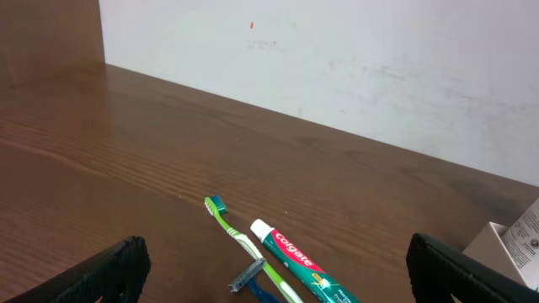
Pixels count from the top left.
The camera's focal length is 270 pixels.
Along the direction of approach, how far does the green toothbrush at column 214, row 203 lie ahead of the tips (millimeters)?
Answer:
198 millimeters
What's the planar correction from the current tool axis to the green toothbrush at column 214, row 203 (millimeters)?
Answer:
left: 69 millimeters; down: 129 millimeters
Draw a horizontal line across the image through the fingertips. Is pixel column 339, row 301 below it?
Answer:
yes
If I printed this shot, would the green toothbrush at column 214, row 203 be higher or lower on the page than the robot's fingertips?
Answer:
higher
